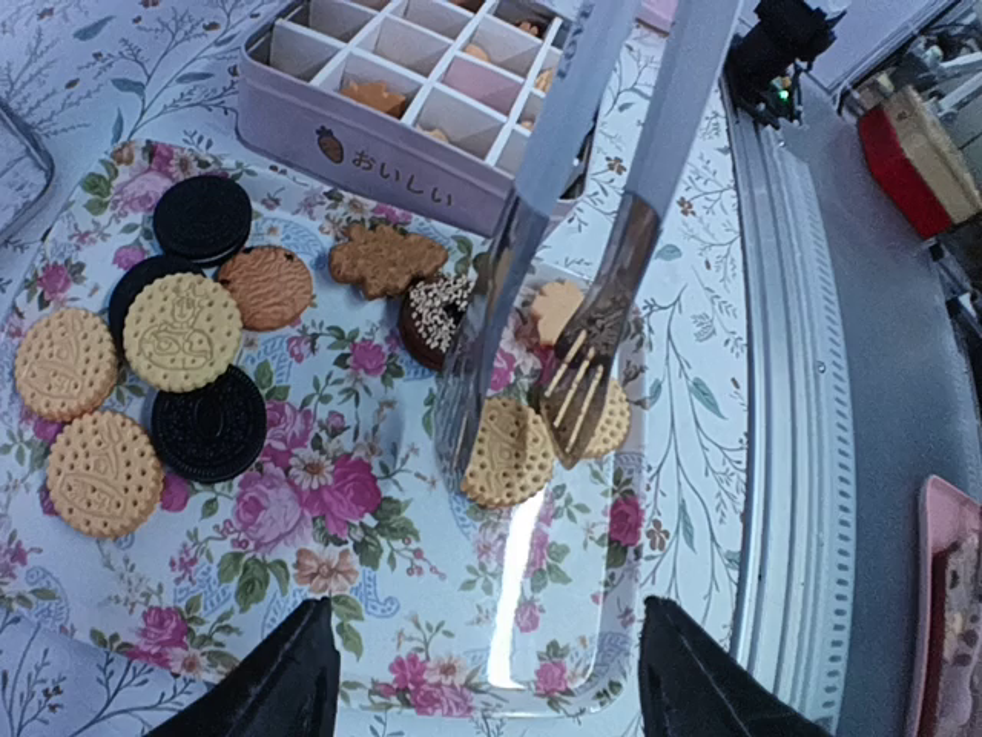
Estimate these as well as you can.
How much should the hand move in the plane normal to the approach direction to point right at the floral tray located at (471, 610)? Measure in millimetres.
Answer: You'd move 7 mm to the left and 92 mm down.
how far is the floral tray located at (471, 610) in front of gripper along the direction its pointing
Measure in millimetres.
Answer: 74 mm.
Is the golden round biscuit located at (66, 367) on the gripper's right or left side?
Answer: That's left.
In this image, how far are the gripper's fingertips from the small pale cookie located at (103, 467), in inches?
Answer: Close to 6.1 in.
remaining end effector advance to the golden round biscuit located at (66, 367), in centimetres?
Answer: Roughly 7.9 cm.
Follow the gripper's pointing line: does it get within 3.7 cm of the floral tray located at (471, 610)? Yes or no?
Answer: No
